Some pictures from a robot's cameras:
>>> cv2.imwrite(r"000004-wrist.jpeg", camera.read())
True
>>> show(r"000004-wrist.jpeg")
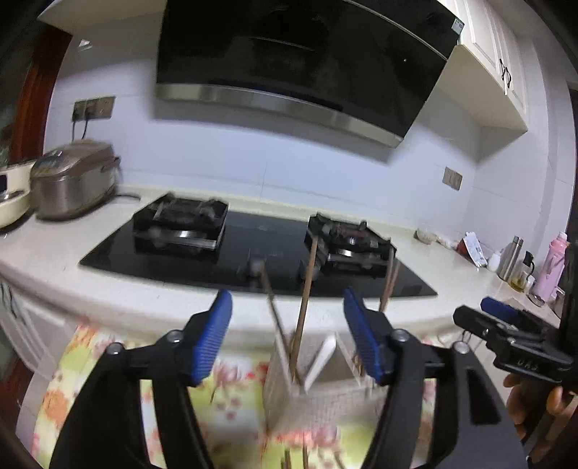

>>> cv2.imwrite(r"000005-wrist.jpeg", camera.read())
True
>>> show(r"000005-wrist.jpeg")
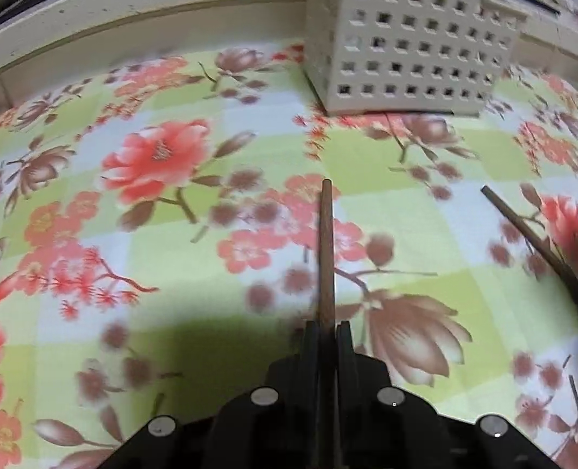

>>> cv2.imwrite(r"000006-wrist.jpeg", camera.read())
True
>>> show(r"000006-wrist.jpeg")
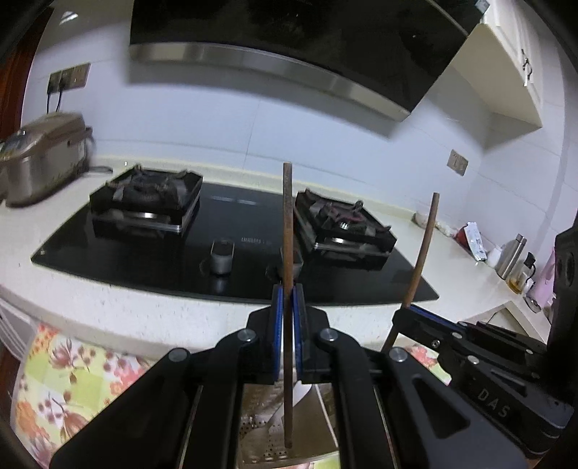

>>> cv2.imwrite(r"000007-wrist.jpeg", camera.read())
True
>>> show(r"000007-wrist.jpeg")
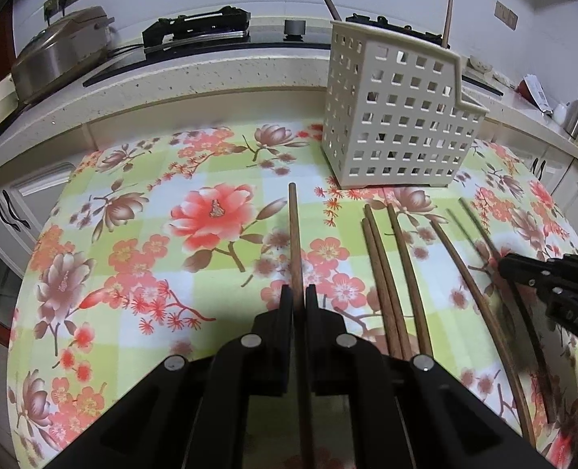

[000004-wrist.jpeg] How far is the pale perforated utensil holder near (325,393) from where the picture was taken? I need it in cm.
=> ~16.2 centimetres
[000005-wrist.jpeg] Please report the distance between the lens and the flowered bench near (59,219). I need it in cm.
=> ~17.0 centimetres
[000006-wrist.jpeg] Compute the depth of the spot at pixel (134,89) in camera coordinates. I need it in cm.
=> ~46.9 centimetres
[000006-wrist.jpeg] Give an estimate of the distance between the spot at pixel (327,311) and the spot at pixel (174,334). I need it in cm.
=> ~20.8 centimetres
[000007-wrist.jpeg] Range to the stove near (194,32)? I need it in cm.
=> ~33.1 centimetres
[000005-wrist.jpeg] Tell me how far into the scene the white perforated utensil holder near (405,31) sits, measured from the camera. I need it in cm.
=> ~16.9 centimetres
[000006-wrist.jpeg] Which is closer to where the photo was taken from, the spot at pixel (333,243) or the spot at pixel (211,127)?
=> The spot at pixel (333,243)
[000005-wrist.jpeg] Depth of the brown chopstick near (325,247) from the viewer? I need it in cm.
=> ~15.6 centimetres
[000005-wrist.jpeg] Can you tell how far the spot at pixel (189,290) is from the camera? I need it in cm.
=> ~14.6 centimetres
